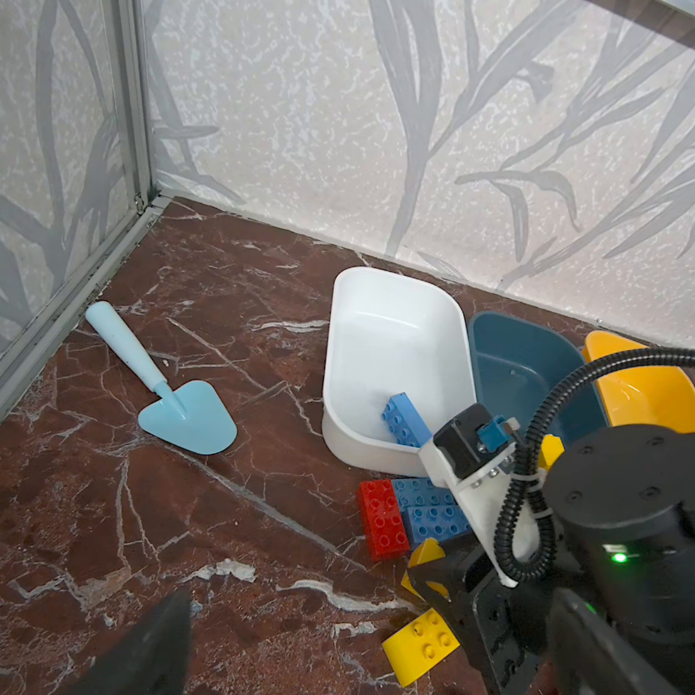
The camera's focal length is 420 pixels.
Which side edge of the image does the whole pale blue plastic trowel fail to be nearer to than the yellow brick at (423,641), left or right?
Right

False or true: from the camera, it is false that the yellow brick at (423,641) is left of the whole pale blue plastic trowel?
True

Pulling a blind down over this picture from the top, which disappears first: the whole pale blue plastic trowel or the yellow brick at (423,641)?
The whole pale blue plastic trowel

